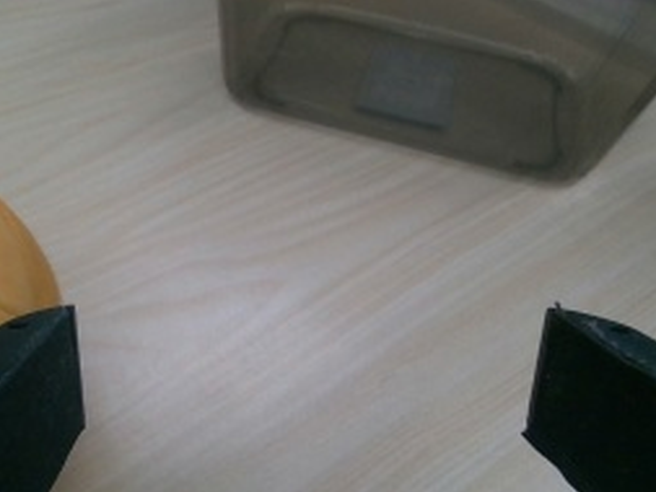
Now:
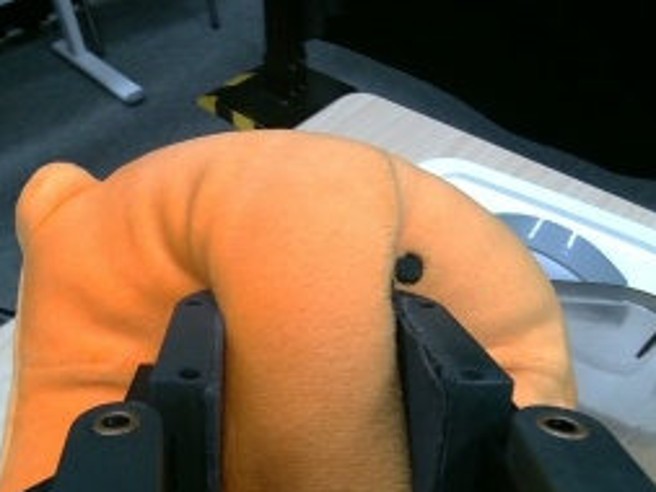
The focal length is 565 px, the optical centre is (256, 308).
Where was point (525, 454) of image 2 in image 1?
on the gripper
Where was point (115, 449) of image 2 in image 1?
on the gripper
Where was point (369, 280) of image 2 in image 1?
out of view
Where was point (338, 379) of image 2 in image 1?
out of view
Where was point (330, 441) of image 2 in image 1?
out of view
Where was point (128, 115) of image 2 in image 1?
out of view
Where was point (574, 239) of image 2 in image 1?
out of view
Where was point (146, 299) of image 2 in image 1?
out of view
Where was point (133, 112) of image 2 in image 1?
out of view
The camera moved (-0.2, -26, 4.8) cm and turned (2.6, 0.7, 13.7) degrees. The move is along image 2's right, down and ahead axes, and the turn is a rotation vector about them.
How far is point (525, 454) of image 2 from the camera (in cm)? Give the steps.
In image 1: it moves with the camera, so can't triangulate
Depth by eye ≈ 6.7 cm
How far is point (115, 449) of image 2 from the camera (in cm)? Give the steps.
In image 1: it moves with the camera, so can't triangulate
Depth by eye ≈ 6.6 cm
